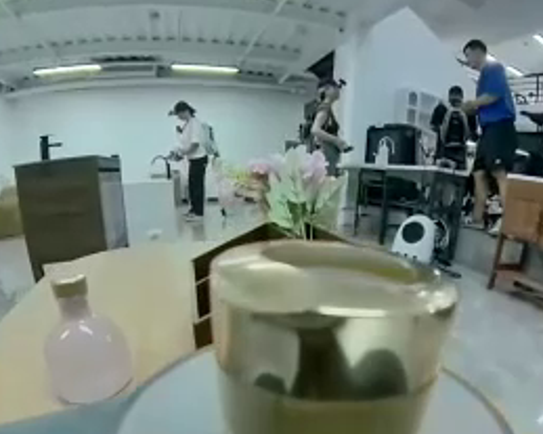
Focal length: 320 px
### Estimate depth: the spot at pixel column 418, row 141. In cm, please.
I'd estimate 383.6 cm.

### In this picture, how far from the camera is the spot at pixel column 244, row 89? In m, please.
It's roughly 6.368 m from the lens.

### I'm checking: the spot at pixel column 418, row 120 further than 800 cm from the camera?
nope

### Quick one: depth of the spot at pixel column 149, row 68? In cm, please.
Somewhere near 595.2 cm.

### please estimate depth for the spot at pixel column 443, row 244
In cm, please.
The spot at pixel column 443, row 244 sits about 222.1 cm away.

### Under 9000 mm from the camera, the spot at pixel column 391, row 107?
yep

